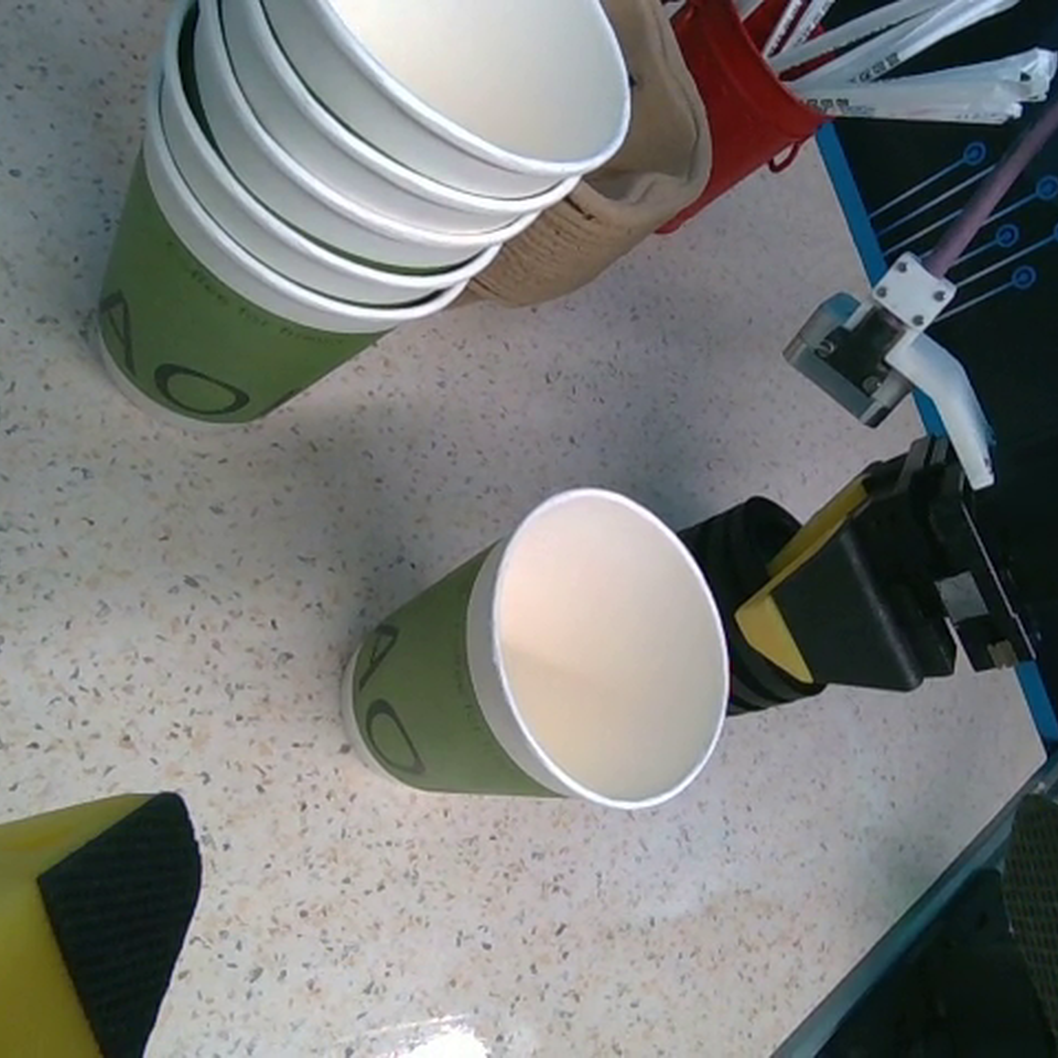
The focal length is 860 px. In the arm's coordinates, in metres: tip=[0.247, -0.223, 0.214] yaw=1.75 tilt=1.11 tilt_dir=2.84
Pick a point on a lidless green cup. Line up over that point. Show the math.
Lidless green cup: pixel (556, 671)
Where the gripper would land: (97, 890)
Offset right in the image ≈ 0.110 m
Offset up in the image ≈ 0.070 m
Image right, in the arm's axes = (cos(yaw), sin(yaw)) = (cos(1.75), sin(1.75)) = (-0.178, 0.984)
Image up, in the arm's axes = (-sin(yaw), cos(yaw)) = (-0.984, -0.178)
Move = offset right * image right + offset up * image up = 0.110 * (-0.178, 0.984) + 0.070 * (-0.984, -0.178) = (-0.088, 0.096) m
Goal = tip + move = (0.247, -0.223) + (-0.088, 0.096) = (0.159, -0.127) m
Distance to move = sqrt((-0.088)^2 + 0.096^2) = 0.130 m
Lined up before the move (within 0.02 m)? 0.130 >= 0.02, so no
